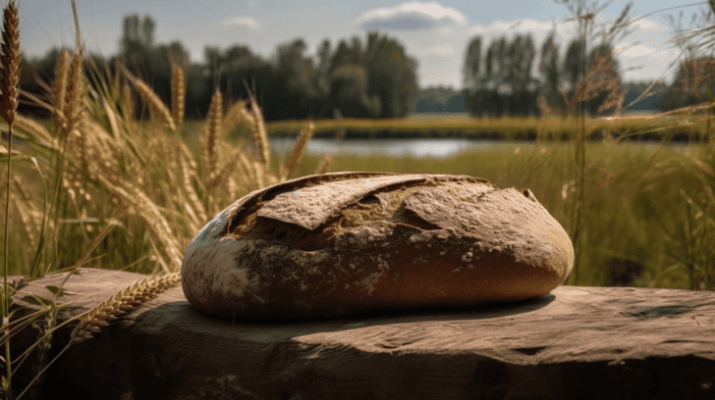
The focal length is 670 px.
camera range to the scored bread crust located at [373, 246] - 47.5cm.
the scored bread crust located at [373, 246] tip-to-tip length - 28.0cm.
